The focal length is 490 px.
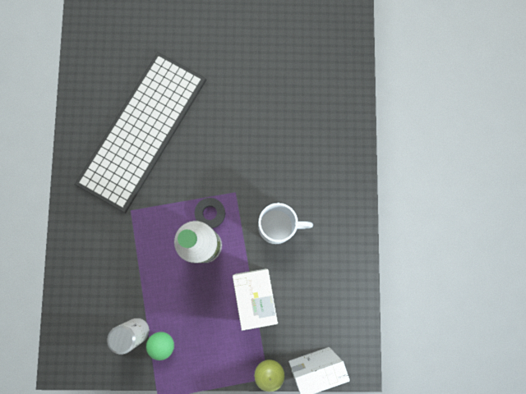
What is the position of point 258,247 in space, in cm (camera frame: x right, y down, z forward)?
(-1.0, 11.3, 108.8)

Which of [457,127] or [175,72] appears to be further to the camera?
[457,127]

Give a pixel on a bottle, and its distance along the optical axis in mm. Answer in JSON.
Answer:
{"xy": [198, 242], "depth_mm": 826}

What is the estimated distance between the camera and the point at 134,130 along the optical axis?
1.100 metres

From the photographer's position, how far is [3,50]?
192.1 centimetres

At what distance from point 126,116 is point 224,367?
1.956 ft

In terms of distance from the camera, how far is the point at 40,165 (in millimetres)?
1862

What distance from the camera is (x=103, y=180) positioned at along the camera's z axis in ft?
3.553

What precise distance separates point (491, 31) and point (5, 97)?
194.9 centimetres

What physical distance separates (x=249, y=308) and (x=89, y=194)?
1.506 feet

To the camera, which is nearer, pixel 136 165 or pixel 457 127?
pixel 136 165

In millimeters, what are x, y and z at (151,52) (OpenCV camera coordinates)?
(-261, -338, 1144)

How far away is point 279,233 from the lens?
3.573ft

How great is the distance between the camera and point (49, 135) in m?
1.879

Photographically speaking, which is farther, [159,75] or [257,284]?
[159,75]

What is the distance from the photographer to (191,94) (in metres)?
1.118

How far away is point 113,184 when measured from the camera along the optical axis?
108.2 centimetres

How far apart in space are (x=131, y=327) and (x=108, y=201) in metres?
0.294
